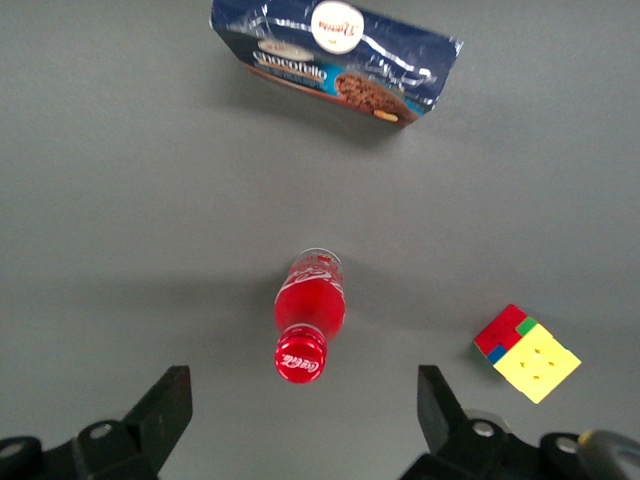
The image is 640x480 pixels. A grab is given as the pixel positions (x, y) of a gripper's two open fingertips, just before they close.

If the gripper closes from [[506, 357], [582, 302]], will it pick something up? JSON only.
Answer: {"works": false, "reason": "finger_hits_object"}

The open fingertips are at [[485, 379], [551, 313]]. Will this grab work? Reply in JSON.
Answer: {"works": true}

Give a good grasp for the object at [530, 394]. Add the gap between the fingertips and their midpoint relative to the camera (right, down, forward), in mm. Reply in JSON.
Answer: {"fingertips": [[487, 370], [550, 324]], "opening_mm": 74, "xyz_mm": [186, 103, 368]}

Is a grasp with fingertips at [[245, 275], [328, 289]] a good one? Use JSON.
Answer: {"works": false, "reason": "misses"}

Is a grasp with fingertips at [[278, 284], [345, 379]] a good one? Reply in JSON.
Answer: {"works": true}

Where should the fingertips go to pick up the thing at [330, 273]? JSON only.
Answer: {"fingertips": [[265, 319], [346, 333]]}

